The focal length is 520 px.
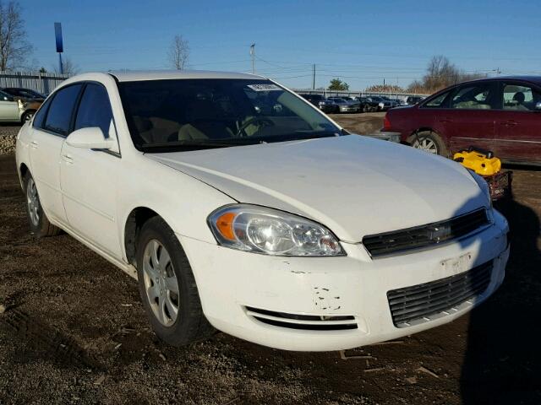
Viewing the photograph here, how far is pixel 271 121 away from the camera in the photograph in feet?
12.8

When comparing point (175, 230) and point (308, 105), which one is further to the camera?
point (308, 105)

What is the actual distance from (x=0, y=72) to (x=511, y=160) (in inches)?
1405

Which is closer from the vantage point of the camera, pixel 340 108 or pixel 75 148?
pixel 75 148

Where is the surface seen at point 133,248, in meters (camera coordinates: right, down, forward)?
(-0.85, 0.29, 3.21)

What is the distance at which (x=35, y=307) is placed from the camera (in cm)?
351

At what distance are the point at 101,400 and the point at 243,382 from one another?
68 cm

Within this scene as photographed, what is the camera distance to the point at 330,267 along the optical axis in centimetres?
228

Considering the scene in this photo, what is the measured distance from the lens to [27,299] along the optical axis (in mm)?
3637

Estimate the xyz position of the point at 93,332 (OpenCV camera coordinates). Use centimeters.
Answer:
(-107, 79, 314)

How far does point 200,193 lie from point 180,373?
93cm

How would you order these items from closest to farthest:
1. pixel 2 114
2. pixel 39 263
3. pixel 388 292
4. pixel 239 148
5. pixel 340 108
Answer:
pixel 388 292 → pixel 239 148 → pixel 39 263 → pixel 2 114 → pixel 340 108

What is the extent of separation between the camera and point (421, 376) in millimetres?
2611

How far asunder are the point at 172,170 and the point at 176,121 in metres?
0.79

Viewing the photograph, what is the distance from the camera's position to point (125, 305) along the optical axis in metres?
3.53

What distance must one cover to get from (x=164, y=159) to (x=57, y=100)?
85.2 inches

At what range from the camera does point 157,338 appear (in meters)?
3.03

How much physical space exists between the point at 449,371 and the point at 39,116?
418cm

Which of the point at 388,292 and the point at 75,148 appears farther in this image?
the point at 75,148

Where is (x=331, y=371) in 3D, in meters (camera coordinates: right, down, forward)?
(0.32, 0.87, 2.67)

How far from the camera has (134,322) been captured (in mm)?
3262

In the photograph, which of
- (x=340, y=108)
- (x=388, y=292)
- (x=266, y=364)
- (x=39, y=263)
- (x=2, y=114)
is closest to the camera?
(x=388, y=292)

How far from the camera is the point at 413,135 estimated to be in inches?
338
